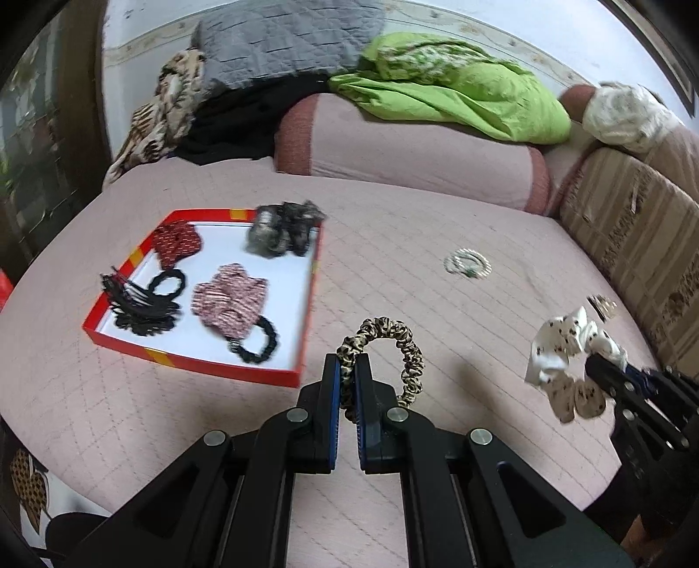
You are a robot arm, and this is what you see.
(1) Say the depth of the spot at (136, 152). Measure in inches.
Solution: approximately 22in
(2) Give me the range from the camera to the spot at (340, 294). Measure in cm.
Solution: approximately 33cm
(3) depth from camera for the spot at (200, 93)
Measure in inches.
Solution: approximately 21in
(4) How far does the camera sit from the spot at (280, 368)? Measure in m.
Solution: approximately 0.24m
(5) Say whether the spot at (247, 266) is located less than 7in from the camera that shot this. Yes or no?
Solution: no
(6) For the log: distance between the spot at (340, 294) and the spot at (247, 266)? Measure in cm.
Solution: approximately 13cm
